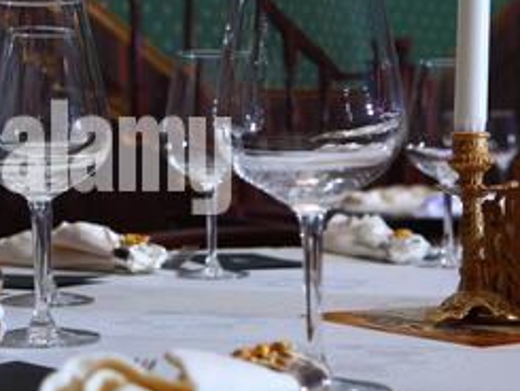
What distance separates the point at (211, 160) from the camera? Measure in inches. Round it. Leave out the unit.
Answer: 56
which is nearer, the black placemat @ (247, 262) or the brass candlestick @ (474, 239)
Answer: brass candlestick
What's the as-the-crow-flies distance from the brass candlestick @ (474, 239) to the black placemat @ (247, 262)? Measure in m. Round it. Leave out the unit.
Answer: 0.41
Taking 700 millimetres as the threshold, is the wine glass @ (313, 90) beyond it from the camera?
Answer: Yep.
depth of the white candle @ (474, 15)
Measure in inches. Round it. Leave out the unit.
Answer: 48
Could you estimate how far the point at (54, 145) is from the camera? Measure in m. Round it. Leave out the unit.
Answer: 1.14
